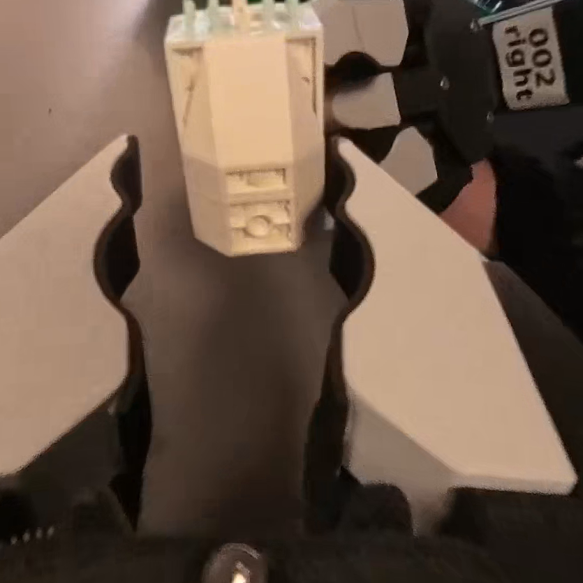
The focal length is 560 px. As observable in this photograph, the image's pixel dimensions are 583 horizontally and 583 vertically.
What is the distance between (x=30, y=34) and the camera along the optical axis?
0.268 metres

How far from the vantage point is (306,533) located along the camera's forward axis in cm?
18.6

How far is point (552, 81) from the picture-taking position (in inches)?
8.94

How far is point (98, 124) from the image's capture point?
25.3 cm

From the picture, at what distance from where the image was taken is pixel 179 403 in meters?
0.188

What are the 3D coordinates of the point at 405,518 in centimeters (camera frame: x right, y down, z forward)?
(1.1, 2.2, 6.5)

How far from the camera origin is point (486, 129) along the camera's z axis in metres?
0.245

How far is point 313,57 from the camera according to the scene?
11.1 cm

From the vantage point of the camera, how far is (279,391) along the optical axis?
215 mm

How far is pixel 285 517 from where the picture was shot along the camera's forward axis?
18.6 centimetres
